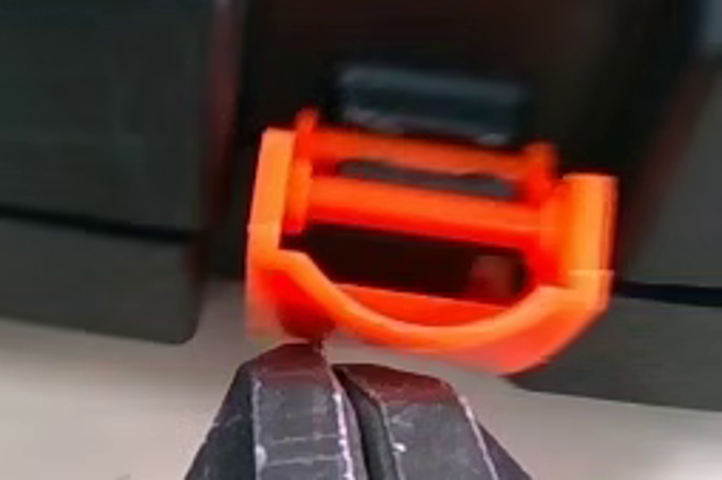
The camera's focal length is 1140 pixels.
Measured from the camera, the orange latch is 9.0 cm away.
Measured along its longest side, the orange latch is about 2.9 cm.
